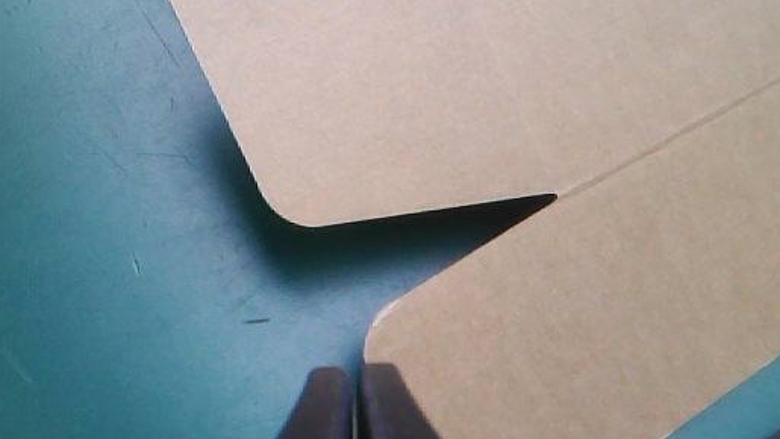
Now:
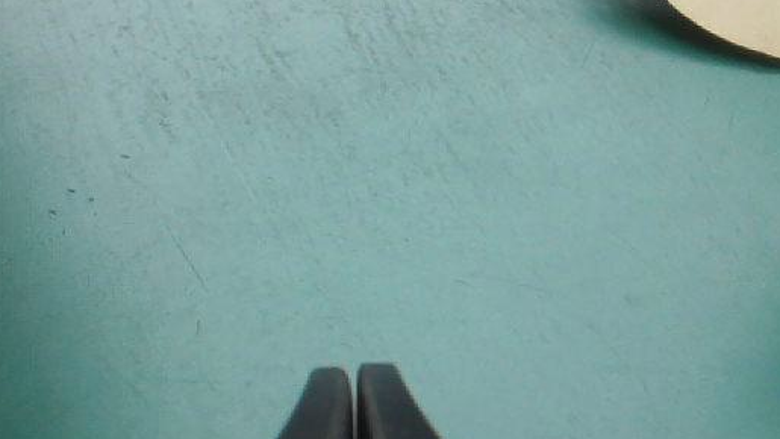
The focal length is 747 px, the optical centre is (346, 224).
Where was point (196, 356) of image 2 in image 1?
[171, 131]
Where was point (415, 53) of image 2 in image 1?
out of view
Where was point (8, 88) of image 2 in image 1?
out of view
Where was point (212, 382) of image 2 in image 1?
[188, 156]
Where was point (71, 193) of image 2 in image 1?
out of view
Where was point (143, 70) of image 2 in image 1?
out of view
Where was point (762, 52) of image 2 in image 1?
out of view
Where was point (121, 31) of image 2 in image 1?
out of view
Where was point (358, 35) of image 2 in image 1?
out of view
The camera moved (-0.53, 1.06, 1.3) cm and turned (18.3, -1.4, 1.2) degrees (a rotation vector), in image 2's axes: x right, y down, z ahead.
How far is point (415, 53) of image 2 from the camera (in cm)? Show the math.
Match in image 1: out of view, so can't triangulate
Depth by eye: about 41.7 cm
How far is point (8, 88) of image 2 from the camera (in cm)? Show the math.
Match in image 1: out of view, so can't triangulate
Depth by eye: about 37.8 cm
